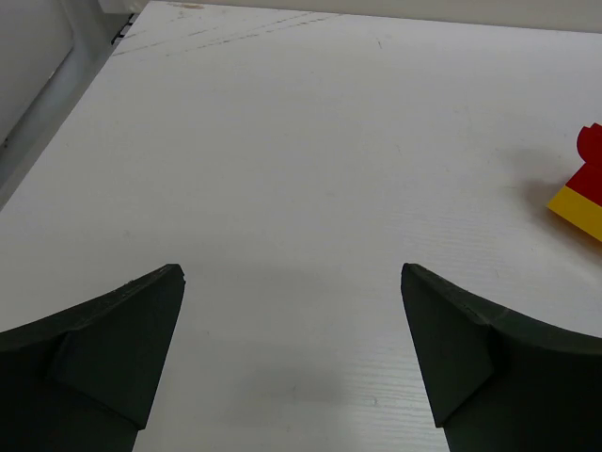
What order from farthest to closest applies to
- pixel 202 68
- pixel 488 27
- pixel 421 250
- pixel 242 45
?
pixel 488 27
pixel 242 45
pixel 202 68
pixel 421 250

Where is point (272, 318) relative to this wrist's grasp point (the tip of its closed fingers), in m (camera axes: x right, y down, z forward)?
(-0.014, 0.039, 0.082)

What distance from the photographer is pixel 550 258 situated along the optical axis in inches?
10.25

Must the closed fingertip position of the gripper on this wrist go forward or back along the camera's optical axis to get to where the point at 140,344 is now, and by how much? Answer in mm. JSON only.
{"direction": "back", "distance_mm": 35}

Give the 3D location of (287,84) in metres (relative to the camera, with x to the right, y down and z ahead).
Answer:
(-0.017, -0.148, 0.370)

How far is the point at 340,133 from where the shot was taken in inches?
12.98

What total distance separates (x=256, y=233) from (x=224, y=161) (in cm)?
7.8

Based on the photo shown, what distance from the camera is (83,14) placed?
1.652 feet

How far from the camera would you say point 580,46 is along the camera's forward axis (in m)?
0.422

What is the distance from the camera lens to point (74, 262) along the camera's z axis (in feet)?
0.822

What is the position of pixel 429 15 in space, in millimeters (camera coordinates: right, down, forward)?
(157, -269, 454)

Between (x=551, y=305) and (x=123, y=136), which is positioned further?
(x=123, y=136)

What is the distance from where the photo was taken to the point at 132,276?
245 mm

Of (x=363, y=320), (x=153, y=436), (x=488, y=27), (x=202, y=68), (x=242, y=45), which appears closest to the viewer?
(x=153, y=436)

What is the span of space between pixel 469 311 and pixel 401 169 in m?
0.230

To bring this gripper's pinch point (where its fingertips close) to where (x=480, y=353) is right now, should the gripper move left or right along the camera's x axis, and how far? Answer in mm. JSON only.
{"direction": "right", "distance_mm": 46}

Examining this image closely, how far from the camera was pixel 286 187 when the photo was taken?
29.2 centimetres

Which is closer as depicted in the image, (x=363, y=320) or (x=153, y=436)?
(x=153, y=436)

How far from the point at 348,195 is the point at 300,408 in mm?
157

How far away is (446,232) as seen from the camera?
0.891ft

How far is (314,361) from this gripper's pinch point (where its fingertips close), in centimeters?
9.1

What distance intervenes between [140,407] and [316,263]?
15.6cm

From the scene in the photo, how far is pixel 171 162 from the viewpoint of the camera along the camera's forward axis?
0.305 m

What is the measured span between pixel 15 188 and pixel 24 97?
20.2cm

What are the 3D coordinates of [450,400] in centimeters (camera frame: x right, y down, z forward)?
(4.1, 4.7, 10.1)

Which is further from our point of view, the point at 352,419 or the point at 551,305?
the point at 551,305

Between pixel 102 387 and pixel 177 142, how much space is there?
0.858 ft
